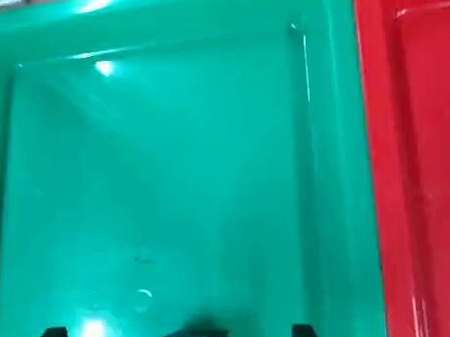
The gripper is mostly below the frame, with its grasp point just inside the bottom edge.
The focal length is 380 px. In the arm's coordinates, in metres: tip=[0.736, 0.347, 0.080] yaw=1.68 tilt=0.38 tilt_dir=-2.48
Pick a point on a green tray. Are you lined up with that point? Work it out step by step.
Green tray: at (7, 213)
Going straight down, the gripper lands at: (215, 313)
Error right in the image ~ -0.145 m
Error up in the image ~ 0.064 m
Image right, in the arm's axes = (cos(yaw), sin(yaw)) = (cos(1.68), sin(1.68)) = (-0.109, 0.994)
Image up, in the arm's axes = (-sin(yaw), cos(yaw)) = (-0.994, -0.109)
Move = error right * image right + error up * image up = -0.145 * (-0.109, 0.994) + 0.064 * (-0.994, -0.109) = (-0.048, -0.151) m
New position = tip + move = (0.736, 0.347) + (-0.048, -0.151) = (0.688, 0.196) m
Distance to move = sqrt((-0.048)**2 + (-0.151)**2) = 0.158 m
Lined up (within 0.02 m)? 0.158 >= 0.02, so no
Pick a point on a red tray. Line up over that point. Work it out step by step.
Red tray: at (449, 155)
Going straight down, the gripper lands at: (215, 313)
Error right in the image ~ 0.134 m
Error up in the image ~ 0.086 m
Image right, in the arm's axes = (cos(yaw), sin(yaw)) = (cos(1.68), sin(1.68)) = (-0.109, 0.994)
Image up, in the arm's axes = (-sin(yaw), cos(yaw)) = (-0.994, -0.109)
Move = error right * image right + error up * image up = 0.134 * (-0.109, 0.994) + 0.086 * (-0.994, -0.109) = (-0.100, 0.124) m
New position = tip + move = (0.736, 0.347) + (-0.100, 0.124) = (0.636, 0.471) m
Distance to move = sqrt((-0.100)**2 + 0.124**2) = 0.159 m
Already lined up (within 0.02 m)? 0.159 >= 0.02, so no
